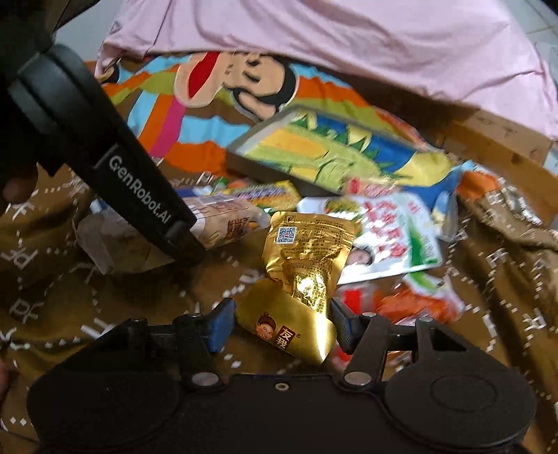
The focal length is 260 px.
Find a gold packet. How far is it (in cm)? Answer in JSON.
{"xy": [307, 249], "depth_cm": 15.9}
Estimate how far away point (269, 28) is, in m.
0.57
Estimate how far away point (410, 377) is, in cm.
5.2
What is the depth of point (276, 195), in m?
0.30
